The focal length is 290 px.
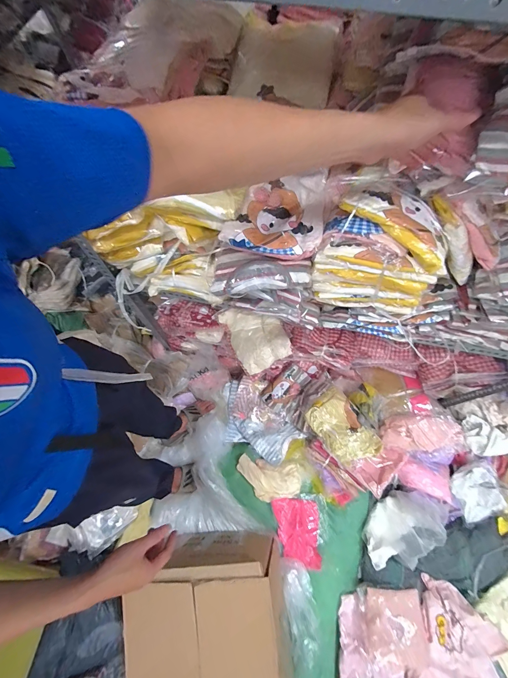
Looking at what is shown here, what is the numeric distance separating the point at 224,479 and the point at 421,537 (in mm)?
757

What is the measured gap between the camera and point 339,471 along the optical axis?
1.12 m

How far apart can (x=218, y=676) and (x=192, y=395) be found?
0.98m

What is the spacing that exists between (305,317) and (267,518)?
2.793ft

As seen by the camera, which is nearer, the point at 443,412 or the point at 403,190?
the point at 403,190

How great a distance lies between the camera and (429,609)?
1.03m

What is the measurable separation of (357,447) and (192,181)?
108.8cm

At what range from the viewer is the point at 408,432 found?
3.564 ft

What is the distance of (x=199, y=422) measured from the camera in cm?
132.4

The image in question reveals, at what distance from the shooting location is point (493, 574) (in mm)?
1084

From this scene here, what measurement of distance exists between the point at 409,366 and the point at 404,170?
90.1cm

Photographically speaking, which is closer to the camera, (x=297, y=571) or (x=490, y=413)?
(x=297, y=571)

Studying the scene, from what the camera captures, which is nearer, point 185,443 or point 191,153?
point 191,153

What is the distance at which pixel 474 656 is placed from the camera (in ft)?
3.29

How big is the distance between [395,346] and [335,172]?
0.79m

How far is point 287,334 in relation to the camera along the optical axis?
1.16 meters

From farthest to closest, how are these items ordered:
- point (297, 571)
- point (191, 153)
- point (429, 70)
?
point (297, 571)
point (429, 70)
point (191, 153)

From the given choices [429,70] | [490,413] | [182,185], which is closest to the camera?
[182,185]

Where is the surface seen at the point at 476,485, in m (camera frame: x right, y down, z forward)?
(0.862, 0.567, 1.120)

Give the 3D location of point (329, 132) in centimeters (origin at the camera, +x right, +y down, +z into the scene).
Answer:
(8.1, -22.2, 31.1)

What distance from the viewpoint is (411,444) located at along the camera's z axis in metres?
1.11

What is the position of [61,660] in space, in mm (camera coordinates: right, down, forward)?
(-619, 1035, 930)

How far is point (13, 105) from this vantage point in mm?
177
